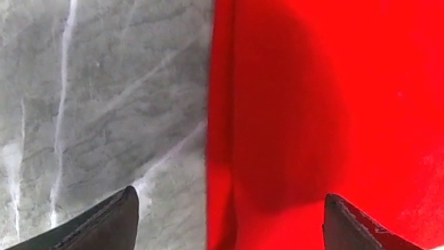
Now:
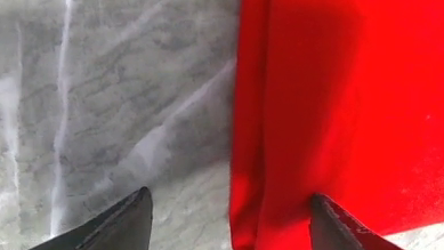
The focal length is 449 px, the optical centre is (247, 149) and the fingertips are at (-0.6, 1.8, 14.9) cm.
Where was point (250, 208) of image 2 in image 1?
[224, 246]
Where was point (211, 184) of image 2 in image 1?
[188, 225]
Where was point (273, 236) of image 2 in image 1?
out of view
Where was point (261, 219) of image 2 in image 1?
out of view
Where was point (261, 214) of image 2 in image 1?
out of view
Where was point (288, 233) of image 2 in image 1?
out of view
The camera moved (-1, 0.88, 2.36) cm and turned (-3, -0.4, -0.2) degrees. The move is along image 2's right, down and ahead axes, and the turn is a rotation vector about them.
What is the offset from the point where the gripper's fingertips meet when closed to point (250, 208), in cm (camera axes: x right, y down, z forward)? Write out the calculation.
In image 1: (224, 246)
Lens distortion: small
Corrected for the turn = (224, 246) rotated by (3, 0.4, 0.2) degrees = (227, 222)
Shift in x = 227 - 250 = -23 px
Pixels from centre = 227 - 247 = -20 px
Depth = (focal length * move right - pixels from centre * move ahead) / shift = (449 * (-1) - (-20) * 2.36) / (-23) = (-449 - (-47.2)) / (-23) = -401.8 / (-23) = 17.5 cm
Right of the camera = (x - centre x) * depth / focal length = (250 - 247) * 17.5 / 449 = 0.1 cm
Down from the camera = (y - centre y) * depth / focal length = (208 - 149) * 17.5 / 449 = 2.3 cm
From the fingertips = (right, down, depth) - fingertips = (0.1, 2.3, 17.5) - (-0.6, 1.8, 14.9) = (0.7, 0.5, 2.6) cm
Would closing now pinch that exact spot? no
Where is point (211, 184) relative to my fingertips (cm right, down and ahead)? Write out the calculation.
In image 1: (188, 225)
Lens distortion: small
Corrected for the turn = (188, 225) rotated by (3, 0.4, 0.2) degrees = (191, 201)
Shift in x = 191 - 211 = -20 px
Pixels from centre = 191 - 247 = -56 px
Depth = (focal length * move right - pixels from centre * move ahead) / shift = (449 * (-1) - (-56) * 2.36) / (-20) = (-449 - (-132.16)) / (-20) = -316.84 / (-20) = 15.8 cm
Right of the camera = (x - centre x) * depth / focal length = (211 - 247) * 15.8 / 449 = -1.3 cm
Down from the camera = (y - centre y) * depth / focal length = (184 - 149) * 15.8 / 449 = 1.2 cm
From the fingertips = (right, down, depth) - fingertips = (-1.3, 1.2, 15.8) - (-0.6, 1.8, 14.9) = (-0.7, -0.6, 0.9) cm
Would closing now pinch that exact spot? maybe
